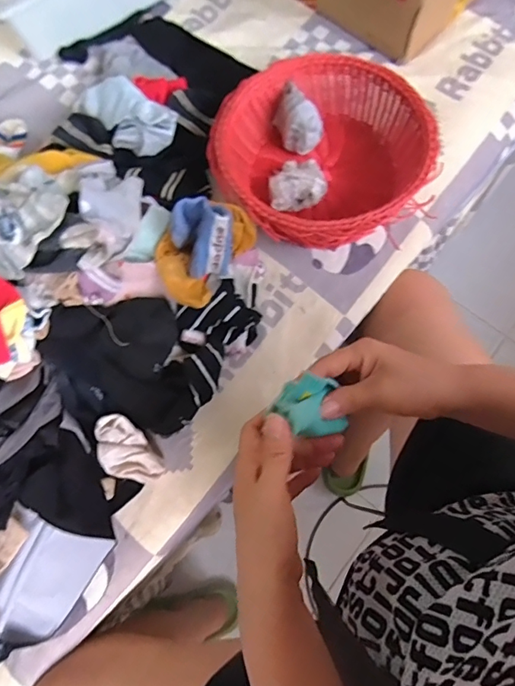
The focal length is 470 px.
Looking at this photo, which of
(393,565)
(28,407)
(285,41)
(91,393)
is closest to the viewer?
(393,565)

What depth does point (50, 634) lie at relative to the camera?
502 millimetres

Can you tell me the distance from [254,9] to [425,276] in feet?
1.79

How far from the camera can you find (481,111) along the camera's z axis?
704mm

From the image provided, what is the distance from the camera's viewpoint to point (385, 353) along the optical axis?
1.281ft

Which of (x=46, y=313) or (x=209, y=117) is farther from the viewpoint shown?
(x=209, y=117)

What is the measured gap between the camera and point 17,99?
71.3 centimetres

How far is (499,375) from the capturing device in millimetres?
372

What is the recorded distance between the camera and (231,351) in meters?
0.59

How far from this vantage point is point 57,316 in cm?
50.4

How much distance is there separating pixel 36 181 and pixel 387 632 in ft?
1.87

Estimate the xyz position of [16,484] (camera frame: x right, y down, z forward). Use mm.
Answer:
(-249, 146, 477)

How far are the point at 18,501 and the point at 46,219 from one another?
30.5 centimetres

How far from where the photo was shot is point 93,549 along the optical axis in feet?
1.63

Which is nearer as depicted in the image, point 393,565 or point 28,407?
point 393,565

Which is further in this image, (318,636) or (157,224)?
(157,224)

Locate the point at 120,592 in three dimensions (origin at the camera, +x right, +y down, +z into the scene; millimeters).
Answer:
(-160, 291, 543)

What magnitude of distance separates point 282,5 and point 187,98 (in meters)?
0.28

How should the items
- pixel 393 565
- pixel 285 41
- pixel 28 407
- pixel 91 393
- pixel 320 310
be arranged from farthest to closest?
pixel 285 41 > pixel 320 310 > pixel 91 393 > pixel 28 407 > pixel 393 565

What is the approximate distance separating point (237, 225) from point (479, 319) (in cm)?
74.0

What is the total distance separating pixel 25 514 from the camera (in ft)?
1.61

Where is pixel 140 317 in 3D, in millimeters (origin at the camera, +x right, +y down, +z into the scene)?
(-137, -30, 540)

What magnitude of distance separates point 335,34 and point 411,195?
385mm
